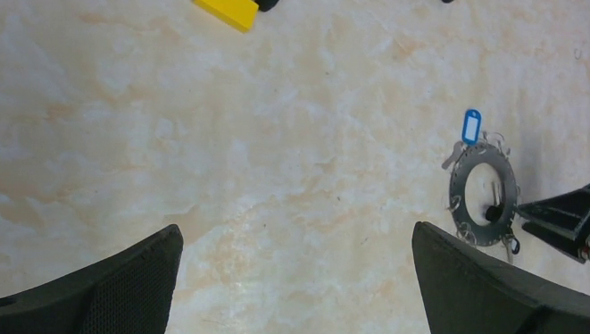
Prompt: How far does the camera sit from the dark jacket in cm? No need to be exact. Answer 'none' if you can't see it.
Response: none

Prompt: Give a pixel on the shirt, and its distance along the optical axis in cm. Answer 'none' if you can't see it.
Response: none

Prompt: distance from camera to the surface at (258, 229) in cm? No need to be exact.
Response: 34cm.

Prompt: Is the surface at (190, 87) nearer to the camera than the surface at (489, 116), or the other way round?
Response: The surface at (190, 87).

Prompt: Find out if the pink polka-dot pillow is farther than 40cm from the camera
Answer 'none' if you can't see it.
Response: none

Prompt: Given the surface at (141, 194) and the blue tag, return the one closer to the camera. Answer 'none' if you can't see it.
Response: The surface at (141, 194).

